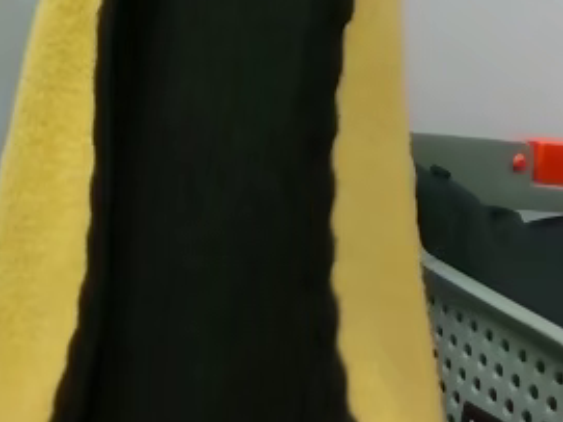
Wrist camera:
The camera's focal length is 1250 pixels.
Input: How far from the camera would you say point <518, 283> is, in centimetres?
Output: around 50.7cm
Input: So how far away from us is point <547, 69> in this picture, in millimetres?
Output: around 779mm
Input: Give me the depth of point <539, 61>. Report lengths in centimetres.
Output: around 77.6cm
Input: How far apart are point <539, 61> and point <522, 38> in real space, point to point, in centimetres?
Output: around 1.9cm
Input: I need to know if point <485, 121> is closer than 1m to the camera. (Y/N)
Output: Y
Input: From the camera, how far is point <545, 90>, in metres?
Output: around 0.782m
